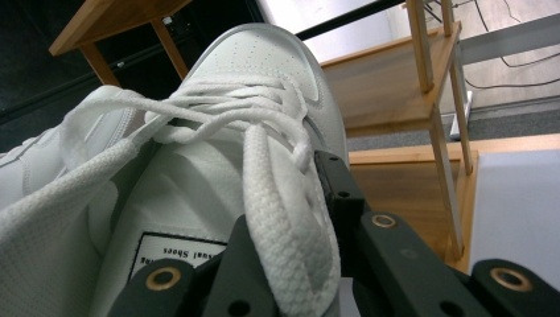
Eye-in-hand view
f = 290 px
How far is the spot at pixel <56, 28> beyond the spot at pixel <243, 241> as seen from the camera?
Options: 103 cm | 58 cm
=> 103 cm
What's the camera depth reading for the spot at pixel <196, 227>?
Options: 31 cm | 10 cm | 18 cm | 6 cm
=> 10 cm
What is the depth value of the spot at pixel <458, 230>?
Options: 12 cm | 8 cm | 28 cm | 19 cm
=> 28 cm
